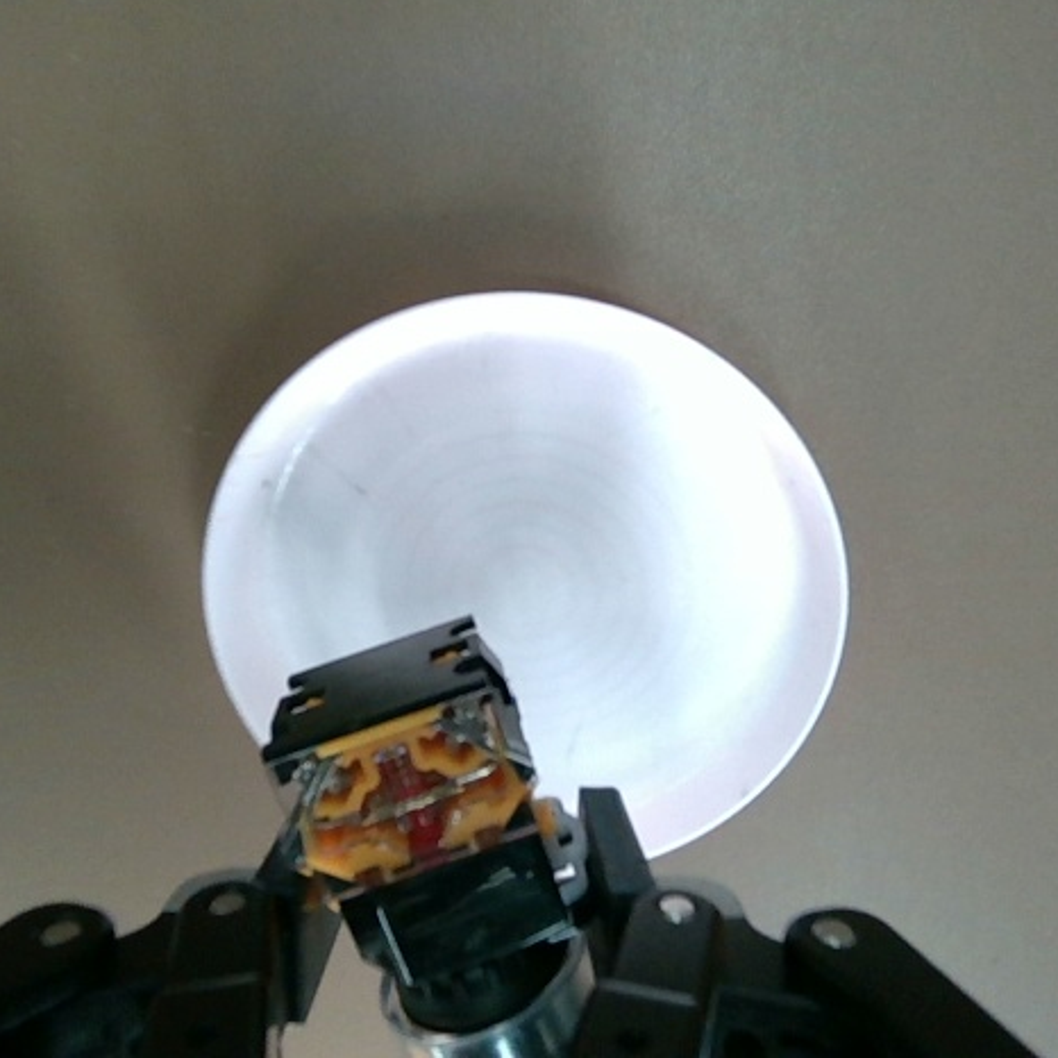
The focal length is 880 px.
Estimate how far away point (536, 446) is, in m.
0.246
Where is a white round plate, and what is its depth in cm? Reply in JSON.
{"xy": [541, 466], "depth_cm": 24.9}
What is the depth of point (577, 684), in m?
0.271
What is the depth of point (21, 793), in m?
0.308
